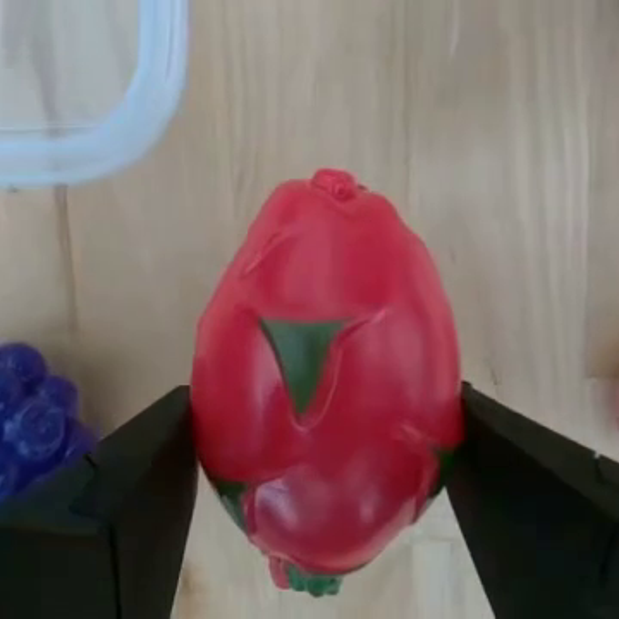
Q1. How much is the distance from the purple berry located at 18,355 to the large red fruit located at 327,422?
Options: 3.5 in | 1.8 in
A1. 3.5 in

Q2. Tell me the width of the large red fruit located at 327,422 in the real world.
Options: 0.9 in | 6.8 in | 3.4 in | 1.7 in
A2. 1.7 in

Q3. Which is at less depth: the purple berry located at 18,355 or the large red fruit located at 327,422?
Options: the purple berry | the large red fruit
A3. the large red fruit

Q4. How long is the large red fruit located at 327,422, as best you can tell?
Options: 3.8 in | 1.7 in | 2.6 in | 1.2 in
A4. 2.6 in

